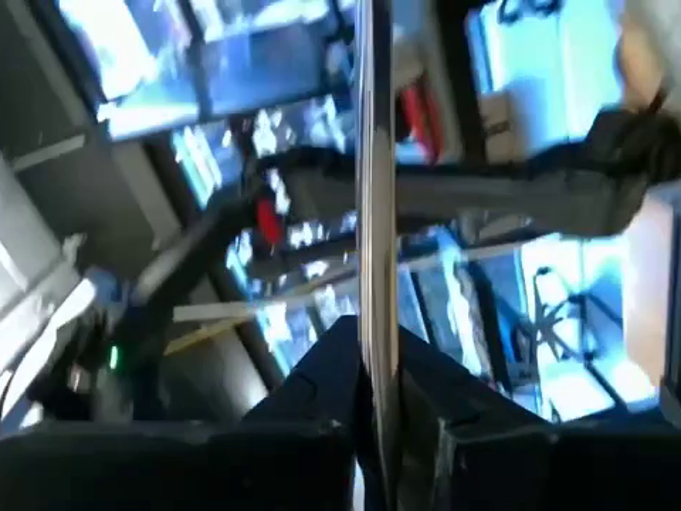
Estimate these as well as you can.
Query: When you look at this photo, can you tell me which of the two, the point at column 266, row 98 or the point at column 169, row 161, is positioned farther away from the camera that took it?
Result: point at column 169, row 161
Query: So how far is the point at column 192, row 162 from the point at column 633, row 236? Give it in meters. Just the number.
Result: 2.96
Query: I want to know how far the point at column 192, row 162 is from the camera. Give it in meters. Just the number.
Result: 3.12
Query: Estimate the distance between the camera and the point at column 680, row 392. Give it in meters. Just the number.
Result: 0.58
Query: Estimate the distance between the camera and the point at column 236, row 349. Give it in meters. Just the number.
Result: 2.99
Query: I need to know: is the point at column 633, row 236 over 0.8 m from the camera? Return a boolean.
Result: False
